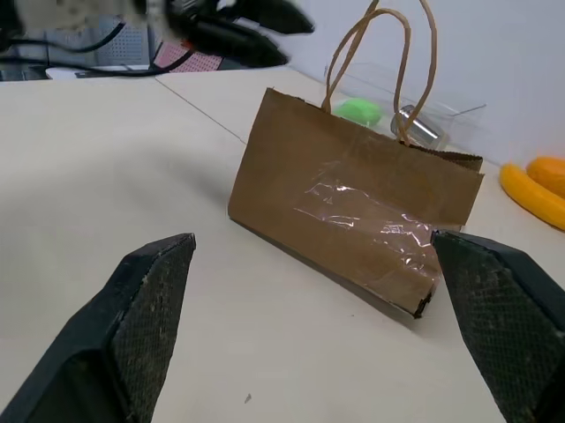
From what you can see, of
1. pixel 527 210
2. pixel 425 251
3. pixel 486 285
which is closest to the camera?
pixel 486 285

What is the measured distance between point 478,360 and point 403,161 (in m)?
0.218

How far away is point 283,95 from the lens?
1.008 ft

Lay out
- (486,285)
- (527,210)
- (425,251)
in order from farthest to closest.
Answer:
(527,210) > (425,251) > (486,285)

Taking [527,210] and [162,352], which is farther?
[527,210]

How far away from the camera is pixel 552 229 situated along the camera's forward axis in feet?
1.565

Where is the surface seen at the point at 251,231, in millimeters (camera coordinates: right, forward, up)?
(-27, 352, -20)

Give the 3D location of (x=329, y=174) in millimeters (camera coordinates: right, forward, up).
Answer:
(45, 303, 32)

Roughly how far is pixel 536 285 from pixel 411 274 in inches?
8.32

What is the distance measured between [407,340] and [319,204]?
5.18 inches

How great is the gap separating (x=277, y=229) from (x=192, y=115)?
317 millimetres

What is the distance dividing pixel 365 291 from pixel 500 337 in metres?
0.246

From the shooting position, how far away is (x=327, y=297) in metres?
0.300

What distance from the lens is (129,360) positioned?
2.44 inches

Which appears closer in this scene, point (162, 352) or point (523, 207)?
point (162, 352)

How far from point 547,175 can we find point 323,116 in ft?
1.527

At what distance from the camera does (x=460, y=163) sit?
0.884ft

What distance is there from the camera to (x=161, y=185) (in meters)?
0.390

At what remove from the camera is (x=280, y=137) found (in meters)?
0.315

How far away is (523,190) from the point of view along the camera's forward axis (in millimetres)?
510

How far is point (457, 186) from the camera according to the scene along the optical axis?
26.4cm

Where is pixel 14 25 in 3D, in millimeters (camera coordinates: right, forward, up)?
(-191, 251, 136)

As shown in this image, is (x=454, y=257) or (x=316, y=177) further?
(x=316, y=177)
